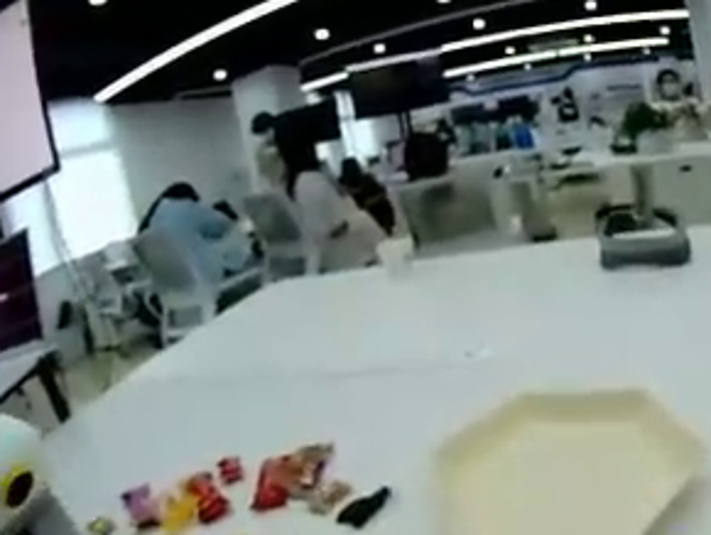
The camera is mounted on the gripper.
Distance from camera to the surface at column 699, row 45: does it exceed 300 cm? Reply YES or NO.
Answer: YES
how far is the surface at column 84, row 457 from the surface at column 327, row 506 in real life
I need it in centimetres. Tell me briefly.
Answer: Best guess: 45 cm.
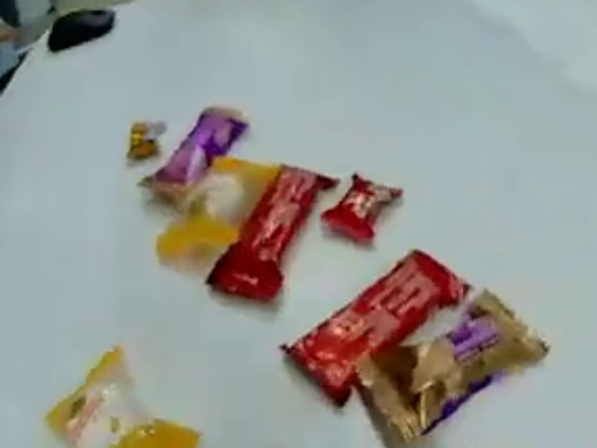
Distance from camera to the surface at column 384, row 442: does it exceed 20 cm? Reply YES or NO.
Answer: NO
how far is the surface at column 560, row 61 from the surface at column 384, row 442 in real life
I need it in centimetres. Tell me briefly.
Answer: Best guess: 40 cm.
